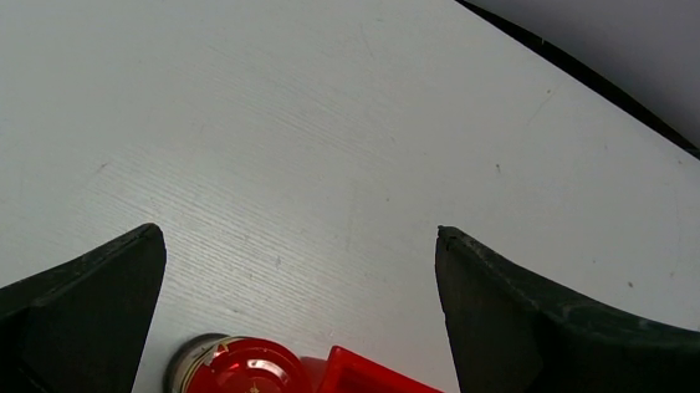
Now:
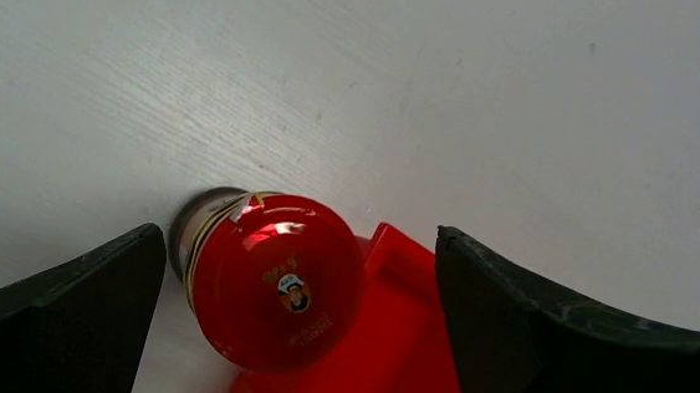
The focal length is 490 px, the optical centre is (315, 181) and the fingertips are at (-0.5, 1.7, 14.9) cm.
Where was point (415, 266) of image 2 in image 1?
[370, 379]
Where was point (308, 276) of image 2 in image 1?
out of view
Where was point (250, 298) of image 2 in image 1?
out of view
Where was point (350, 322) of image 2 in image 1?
out of view
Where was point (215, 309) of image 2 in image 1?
out of view
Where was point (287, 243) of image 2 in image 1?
[250, 375]
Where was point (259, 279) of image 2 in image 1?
out of view
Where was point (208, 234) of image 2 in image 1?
[191, 376]
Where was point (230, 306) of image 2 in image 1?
out of view
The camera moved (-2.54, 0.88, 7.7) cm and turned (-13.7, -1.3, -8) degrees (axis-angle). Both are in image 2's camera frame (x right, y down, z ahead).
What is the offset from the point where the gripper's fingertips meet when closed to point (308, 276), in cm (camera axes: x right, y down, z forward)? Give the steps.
Match in image 1: out of view, so can't triangulate
Depth ~ 17.9 cm
Right of the camera = (x - centre x) * depth / focal length = (308 - 315) * 17.9 / 490 = -0.3 cm
Down from the camera = (y - centre y) * depth / focal length = (276 - 181) * 17.9 / 490 = 3.5 cm
Offset = (right, down, depth) - fingertips = (-0.3, 3.5, 17.9) - (-0.5, 1.7, 14.9) = (0.2, 1.8, 3.0) cm
Would the fingertips close on that exact spot? no
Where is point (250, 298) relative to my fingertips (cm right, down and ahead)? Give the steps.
Match in image 1: out of view, so can't triangulate
Depth ~ 17.2 cm
Right of the camera = (x - centre x) * depth / focal length = (250 - 315) * 17.2 / 490 = -2.3 cm
Down from the camera = (y - centre y) * depth / focal length = (298 - 181) * 17.2 / 490 = 4.1 cm
Offset = (right, down, depth) - fingertips = (-2.3, 4.1, 17.2) - (-0.5, 1.7, 14.9) = (-1.8, 2.4, 2.3) cm
Would the fingertips close on that exact spot? no
